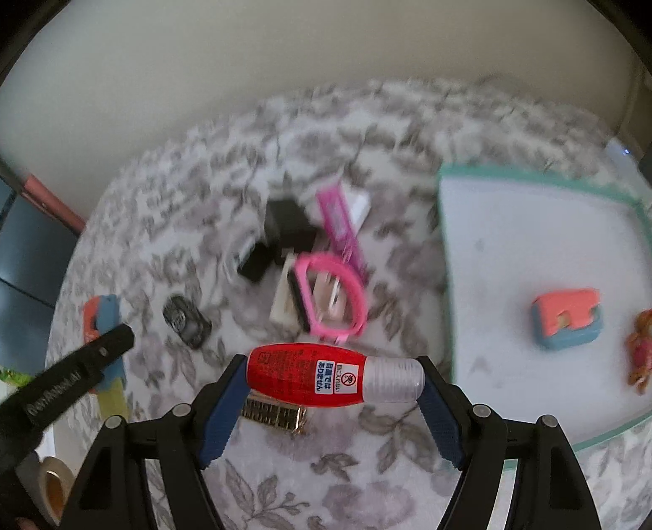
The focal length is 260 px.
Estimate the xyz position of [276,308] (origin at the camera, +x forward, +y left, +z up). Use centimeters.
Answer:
(18.5, 3.6, -3.2)

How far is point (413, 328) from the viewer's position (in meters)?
0.181

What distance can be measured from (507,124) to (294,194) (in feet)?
0.989

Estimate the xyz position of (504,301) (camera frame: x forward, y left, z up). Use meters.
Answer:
(0.164, -0.138, -0.025)

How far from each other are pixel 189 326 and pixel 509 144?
40.2 cm

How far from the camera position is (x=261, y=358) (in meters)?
0.104

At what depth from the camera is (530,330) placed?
0.148 metres

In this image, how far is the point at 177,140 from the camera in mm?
489

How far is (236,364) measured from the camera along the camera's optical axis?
0.098 meters

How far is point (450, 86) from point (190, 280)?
1.548 feet

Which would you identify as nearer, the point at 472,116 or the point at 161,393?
the point at 161,393

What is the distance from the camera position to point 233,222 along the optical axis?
0.931ft

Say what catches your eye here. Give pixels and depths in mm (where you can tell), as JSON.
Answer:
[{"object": "clear cap", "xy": [394, 380]}, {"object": "black adapter", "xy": [289, 228], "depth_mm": 197}, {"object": "black toy car", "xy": [185, 323], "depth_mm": 207}, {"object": "pink wristband", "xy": [329, 303], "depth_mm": 174}, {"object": "gold patterned box", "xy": [272, 414], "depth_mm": 164}, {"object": "small doll", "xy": [642, 350]}]

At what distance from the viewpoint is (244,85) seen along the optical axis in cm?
42.1

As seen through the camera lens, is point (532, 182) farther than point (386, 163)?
No

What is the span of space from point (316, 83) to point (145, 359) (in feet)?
1.724

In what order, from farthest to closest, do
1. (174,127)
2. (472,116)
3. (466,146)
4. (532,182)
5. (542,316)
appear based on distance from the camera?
(174,127)
(472,116)
(466,146)
(532,182)
(542,316)

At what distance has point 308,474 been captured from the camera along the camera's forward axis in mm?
148
